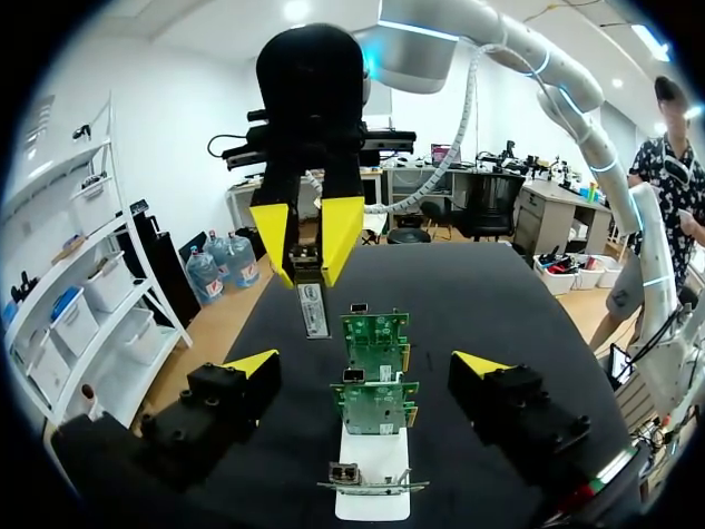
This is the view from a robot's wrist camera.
Depth to the surface at <241, 183>, please. [cm] Reply in plain English. Seen from the camera, the surface at <241, 183> lies at a depth of 255.3 cm.
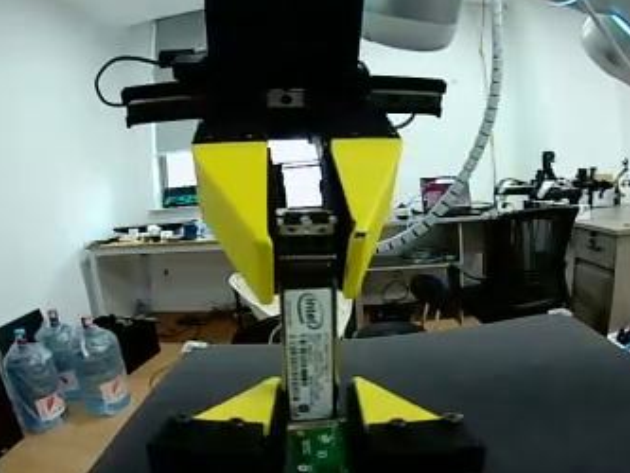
Depth to the white label at pixel <311, 333>, please. [cm] Reply in plain English. Seen from the camera, the white label at pixel <311, 333> lies at a depth of 9.5 cm.
